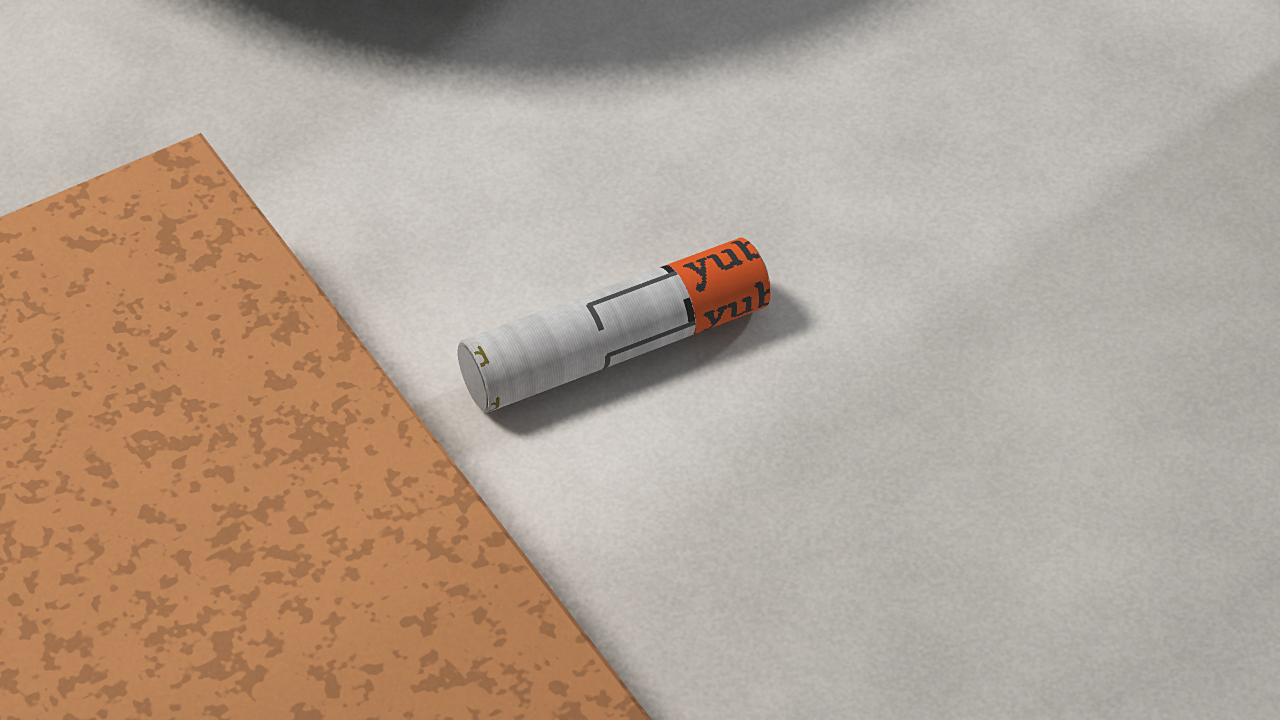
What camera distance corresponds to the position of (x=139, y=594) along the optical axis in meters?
0.354

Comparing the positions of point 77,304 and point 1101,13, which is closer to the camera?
point 77,304

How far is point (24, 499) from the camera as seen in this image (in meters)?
0.363

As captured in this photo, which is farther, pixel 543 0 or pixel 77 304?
pixel 543 0

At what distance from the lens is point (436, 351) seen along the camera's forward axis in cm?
40.8

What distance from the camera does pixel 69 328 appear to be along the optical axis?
0.382 m

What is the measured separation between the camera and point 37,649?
13.72 inches

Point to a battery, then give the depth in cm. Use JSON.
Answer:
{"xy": [613, 324], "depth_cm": 39.9}

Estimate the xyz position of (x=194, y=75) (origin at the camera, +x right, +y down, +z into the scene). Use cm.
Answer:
(-6.8, -4.3, 44.4)

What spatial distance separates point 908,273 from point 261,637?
11.8cm

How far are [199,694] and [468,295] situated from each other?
0.090m

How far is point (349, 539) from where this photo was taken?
360mm

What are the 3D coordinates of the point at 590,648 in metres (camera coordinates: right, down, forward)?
(-0.006, 0.035, 0.349)

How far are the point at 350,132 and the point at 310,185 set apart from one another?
0.012 meters

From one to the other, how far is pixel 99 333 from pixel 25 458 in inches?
0.87

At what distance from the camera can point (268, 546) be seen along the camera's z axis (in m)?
0.359

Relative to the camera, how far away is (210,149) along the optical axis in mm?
404
